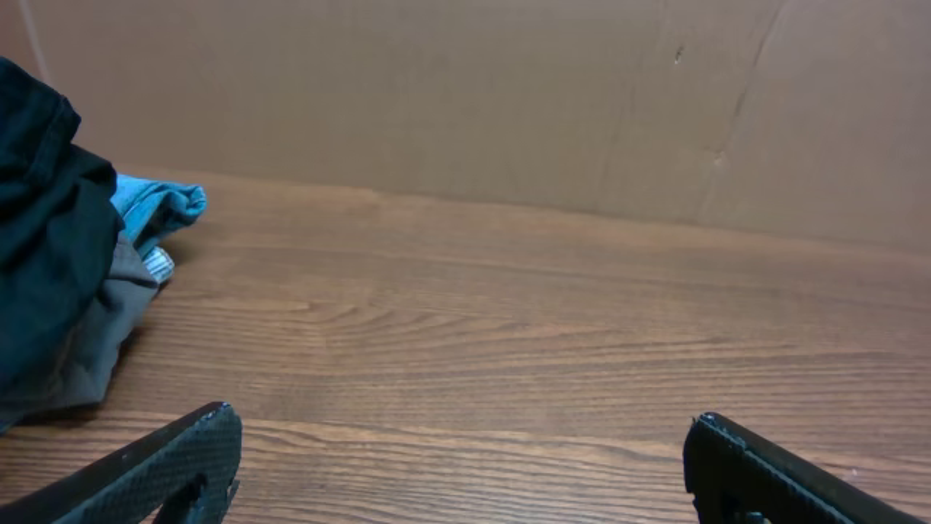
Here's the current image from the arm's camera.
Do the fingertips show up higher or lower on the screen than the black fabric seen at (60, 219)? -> Lower.
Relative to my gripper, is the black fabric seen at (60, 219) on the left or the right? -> Left.
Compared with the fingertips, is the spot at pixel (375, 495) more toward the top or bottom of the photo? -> Bottom.
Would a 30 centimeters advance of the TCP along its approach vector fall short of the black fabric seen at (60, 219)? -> No.
